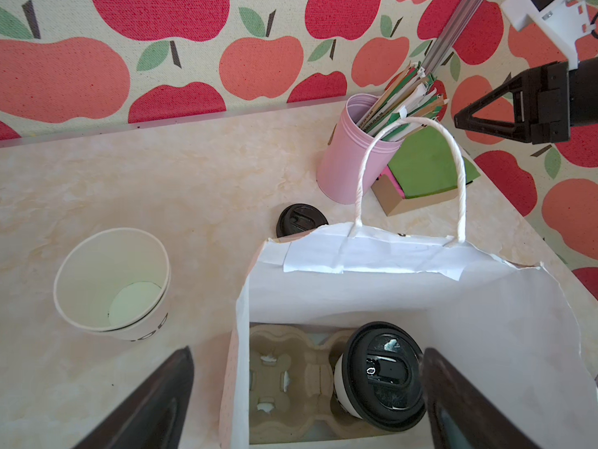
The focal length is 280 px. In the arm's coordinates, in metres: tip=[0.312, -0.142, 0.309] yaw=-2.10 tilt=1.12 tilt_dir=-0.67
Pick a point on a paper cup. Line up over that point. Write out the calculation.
Paper cup: pixel (115, 272)
Going straight down, the gripper lands at: (237, 401)
Offset right in the picture ≈ -0.154 m
Offset up in the picture ≈ 0.109 m
Picture right, in the arm's axes = (cos(yaw), sin(yaw)) = (cos(-2.10), sin(-2.10)) = (-0.505, -0.863)
Picture up, in the arm's axes = (-sin(yaw), cos(yaw)) = (0.863, -0.505)
Move = offset right · picture right + offset up · picture up = -0.154 · (-0.505, -0.863) + 0.109 · (0.863, -0.505) = (0.172, 0.078) m
New position = tip + move = (0.312, -0.142) + (0.172, 0.078) = (0.484, -0.064) m
Length of the move = √(0.172² + 0.078²) = 0.189 m
Already lined up (within 0.02 m)? 0.189 ≥ 0.02, so no
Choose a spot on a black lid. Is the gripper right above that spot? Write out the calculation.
Black lid: pixel (382, 356)
Going straight down, the gripper lands at: (237, 401)
Offset right in the picture ≈ 0.121 m
Offset up in the picture ≈ 0.028 m
Picture right, in the arm's axes = (cos(yaw), sin(yaw)) = (cos(-2.10), sin(-2.10)) = (-0.505, -0.863)
Picture up, in the arm's axes = (-sin(yaw), cos(yaw)) = (0.863, -0.505)
Move = offset right · picture right + offset up · picture up = 0.121 · (-0.505, -0.863) + 0.028 · (0.863, -0.505) = (-0.037, -0.119) m
New position = tip + move = (0.312, -0.142) + (-0.037, -0.119) = (0.275, -0.261) m
Length of the move = √((-0.037)² + (-0.119)²) = 0.125 m
Lined up (within 0.02 m)? 0.125 ≥ 0.02, so no
